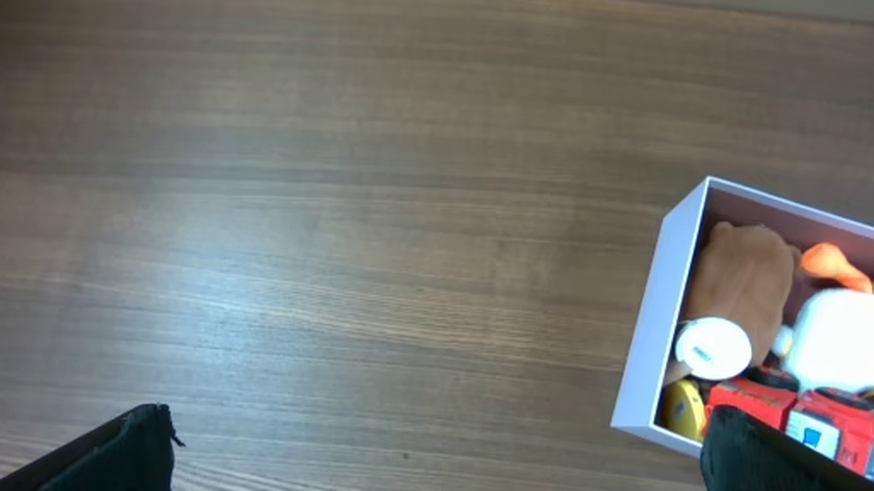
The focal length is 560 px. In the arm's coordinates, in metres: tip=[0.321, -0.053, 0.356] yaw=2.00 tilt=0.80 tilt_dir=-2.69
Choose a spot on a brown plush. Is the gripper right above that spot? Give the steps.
Brown plush: pixel (741, 280)
Going straight down, the gripper lands at: (447, 436)
Error right in the image ≈ 0.212 m
Error up in the image ≈ 0.107 m
Image right, in the arm's axes = (cos(yaw), sin(yaw)) = (cos(2.00), sin(2.00)) = (-0.416, 0.909)
Image up, in the arm's axes = (-sin(yaw), cos(yaw)) = (-0.909, -0.416)
Move = error right · image right + error up · image up = 0.212 · (-0.416, 0.909) + 0.107 · (-0.909, -0.416) = (-0.185, 0.148) m
Goal = tip + move = (0.321, -0.053) + (-0.185, 0.148) = (0.136, 0.095) m
Length of the move = √((-0.185)² + 0.148²) = 0.237 m
Lined up (within 0.02 m)? 0.237 ≥ 0.02, so no
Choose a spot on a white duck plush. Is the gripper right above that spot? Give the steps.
White duck plush: pixel (852, 348)
Going straight down, the gripper lands at: (447, 436)
Error right in the image ≈ 0.295 m
Error up in the image ≈ 0.062 m
Image right, in the arm's axes = (cos(yaw), sin(yaw)) = (cos(2.00), sin(2.00)) = (-0.416, 0.909)
Image up, in the arm's axes = (-sin(yaw), cos(yaw)) = (-0.909, -0.416)
Move = error right · image right + error up · image up = 0.295 · (-0.416, 0.909) + 0.062 · (-0.909, -0.416) = (-0.179, 0.242) m
Goal = tip + move = (0.321, -0.053) + (-0.179, 0.242) = (0.142, 0.189) m
Length of the move = √((-0.179)² + 0.242²) = 0.301 m
Lined up (within 0.02 m)? 0.301 ≥ 0.02, so no
